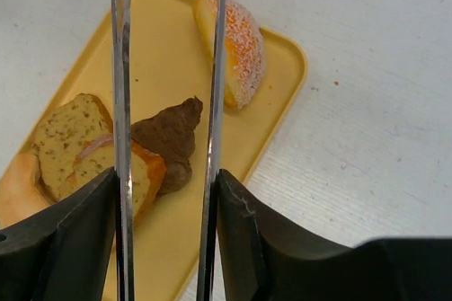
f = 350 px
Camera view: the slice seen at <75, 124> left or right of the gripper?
left
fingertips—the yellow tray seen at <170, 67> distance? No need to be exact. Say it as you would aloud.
nine inches
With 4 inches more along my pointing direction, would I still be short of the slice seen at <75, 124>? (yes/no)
yes
